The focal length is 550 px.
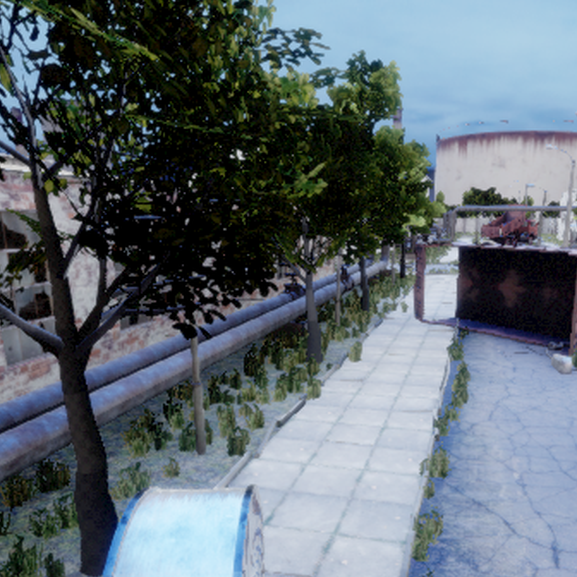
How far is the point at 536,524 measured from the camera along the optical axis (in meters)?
6.97

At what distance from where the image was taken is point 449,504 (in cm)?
765

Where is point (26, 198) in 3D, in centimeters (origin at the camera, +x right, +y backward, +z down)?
(-532, -1243, -174)

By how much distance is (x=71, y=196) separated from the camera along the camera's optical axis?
1366 cm

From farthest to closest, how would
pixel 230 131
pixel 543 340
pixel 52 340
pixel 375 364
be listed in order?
pixel 543 340 > pixel 375 364 > pixel 52 340 > pixel 230 131

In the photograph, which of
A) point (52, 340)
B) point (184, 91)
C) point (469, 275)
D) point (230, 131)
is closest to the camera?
point (184, 91)

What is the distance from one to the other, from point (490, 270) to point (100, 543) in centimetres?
1754

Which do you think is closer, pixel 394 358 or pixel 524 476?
pixel 524 476

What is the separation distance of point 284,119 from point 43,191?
2.67m

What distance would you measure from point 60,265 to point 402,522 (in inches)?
213

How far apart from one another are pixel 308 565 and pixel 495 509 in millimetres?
3001

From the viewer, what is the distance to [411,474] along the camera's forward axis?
8.65 m

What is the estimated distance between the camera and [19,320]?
5973mm

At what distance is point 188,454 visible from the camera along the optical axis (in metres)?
9.89

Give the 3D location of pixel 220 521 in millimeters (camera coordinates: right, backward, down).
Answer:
(-481, -3868, 1698)

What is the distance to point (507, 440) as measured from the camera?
32.3 feet

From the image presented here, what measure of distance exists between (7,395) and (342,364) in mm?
8260

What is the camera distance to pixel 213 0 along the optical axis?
4909 millimetres

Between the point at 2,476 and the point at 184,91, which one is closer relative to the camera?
the point at 184,91

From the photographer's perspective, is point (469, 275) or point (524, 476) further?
point (469, 275)

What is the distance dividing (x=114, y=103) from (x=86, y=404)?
3.26 m

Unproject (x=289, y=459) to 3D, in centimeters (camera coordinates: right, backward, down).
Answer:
(4, -947, 306)

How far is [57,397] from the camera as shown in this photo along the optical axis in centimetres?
977
